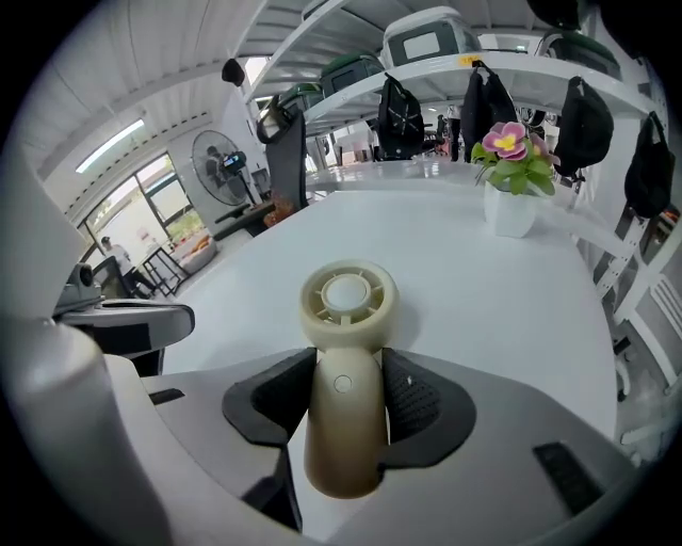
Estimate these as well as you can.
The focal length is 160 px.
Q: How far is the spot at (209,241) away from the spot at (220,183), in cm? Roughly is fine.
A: approx 103cm
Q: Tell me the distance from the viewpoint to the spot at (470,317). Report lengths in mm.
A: That's 118mm.
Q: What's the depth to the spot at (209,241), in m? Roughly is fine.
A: About 2.36m from the camera.
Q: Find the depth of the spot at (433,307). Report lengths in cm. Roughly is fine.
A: Maybe 14cm.
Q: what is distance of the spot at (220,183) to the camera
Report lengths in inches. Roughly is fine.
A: Estimated at 83in.
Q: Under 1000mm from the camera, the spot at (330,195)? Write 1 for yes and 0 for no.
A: 1
